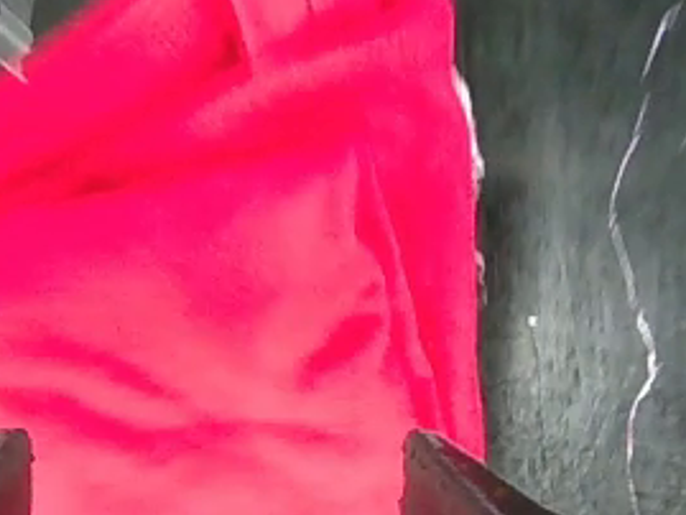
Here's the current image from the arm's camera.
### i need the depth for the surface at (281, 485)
Depth: 212 mm.

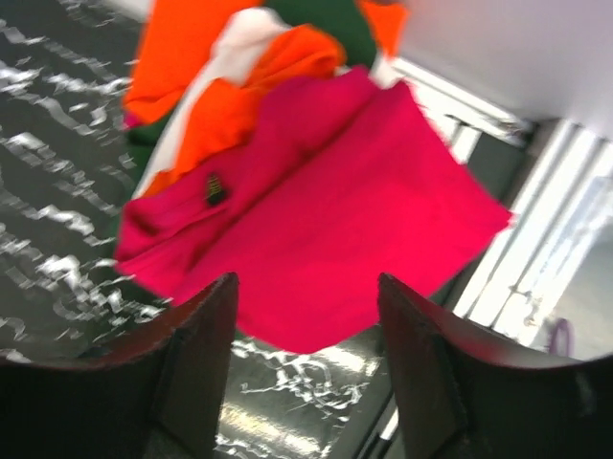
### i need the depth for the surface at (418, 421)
Depth: 94 mm.

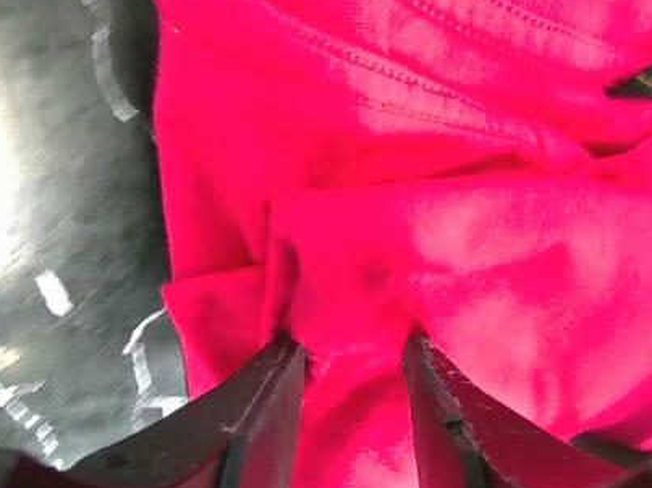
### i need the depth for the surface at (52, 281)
Depth: 135 mm.

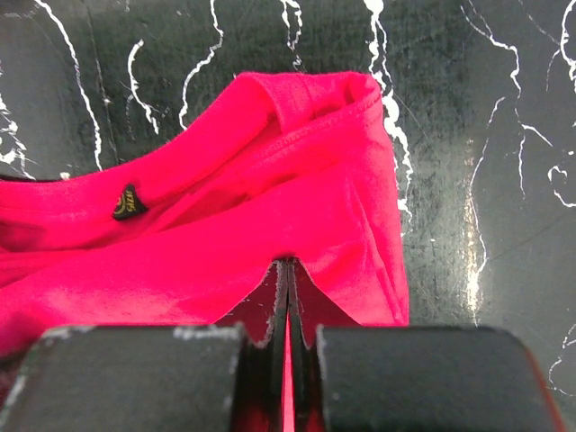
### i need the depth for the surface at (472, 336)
Depth: 33 mm.

